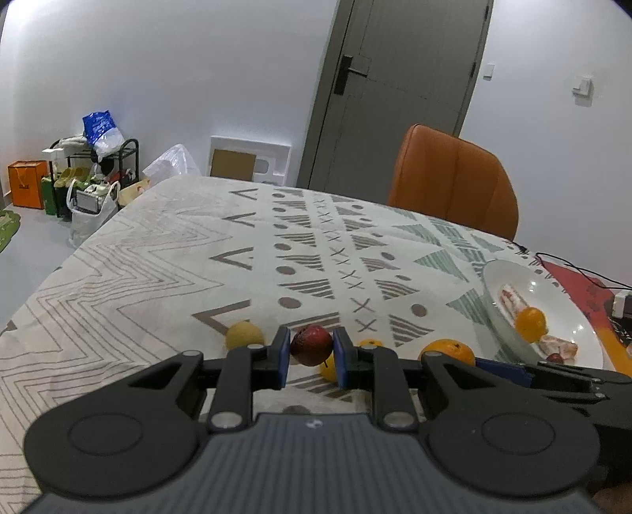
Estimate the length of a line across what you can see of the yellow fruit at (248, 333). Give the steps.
Physical size ≈ 2.5 cm
Opposite edges: (225, 337), (262, 331)
Size in pixels = sqrt((262 - 225)^2 + (337 - 331)^2) = 37 px
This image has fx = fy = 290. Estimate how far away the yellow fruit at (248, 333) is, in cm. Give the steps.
Distance = focal length * physical size / size in pixels = 290 * 2.5 / 37 = 19.6 cm
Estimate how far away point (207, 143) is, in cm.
146.9
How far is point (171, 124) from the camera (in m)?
1.380
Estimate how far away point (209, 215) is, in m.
0.336
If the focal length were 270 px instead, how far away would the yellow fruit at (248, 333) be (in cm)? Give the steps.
Distance = focal length * physical size / size in pixels = 270 * 2.5 / 37 = 18.2 cm
